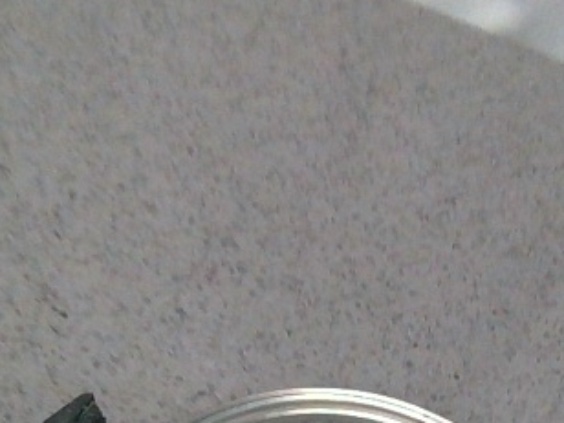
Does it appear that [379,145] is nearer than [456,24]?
Yes

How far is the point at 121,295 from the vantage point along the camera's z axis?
0.271 meters

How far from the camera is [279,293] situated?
0.921ft

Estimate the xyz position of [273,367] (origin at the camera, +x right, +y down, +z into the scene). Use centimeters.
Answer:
(-0.3, 5.5, 25.6)

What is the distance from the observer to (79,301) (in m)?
0.267

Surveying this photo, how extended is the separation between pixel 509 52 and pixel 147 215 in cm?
24.5

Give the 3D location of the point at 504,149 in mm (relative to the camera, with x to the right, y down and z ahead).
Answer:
(111, -31, 364)

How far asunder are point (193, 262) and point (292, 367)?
0.059m

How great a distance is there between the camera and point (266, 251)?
11.64 inches

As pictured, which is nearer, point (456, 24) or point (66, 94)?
point (66, 94)

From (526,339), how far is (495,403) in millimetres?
36

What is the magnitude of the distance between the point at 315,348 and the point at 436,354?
0.046m

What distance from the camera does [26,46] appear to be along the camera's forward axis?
370 millimetres

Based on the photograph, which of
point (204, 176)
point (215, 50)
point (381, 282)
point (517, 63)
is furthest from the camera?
point (517, 63)

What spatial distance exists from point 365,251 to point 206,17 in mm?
177

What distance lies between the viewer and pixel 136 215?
0.986 feet

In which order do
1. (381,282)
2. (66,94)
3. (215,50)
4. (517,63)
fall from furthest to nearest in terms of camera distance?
(517,63)
(215,50)
(66,94)
(381,282)

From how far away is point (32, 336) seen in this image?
0.834 feet

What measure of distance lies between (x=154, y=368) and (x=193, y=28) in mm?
211

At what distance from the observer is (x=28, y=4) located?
395mm

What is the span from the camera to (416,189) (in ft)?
1.097

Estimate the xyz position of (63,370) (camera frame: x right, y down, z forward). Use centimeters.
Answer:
(-7.3, 5.4, 24.6)

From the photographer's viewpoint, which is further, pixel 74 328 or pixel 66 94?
pixel 66 94
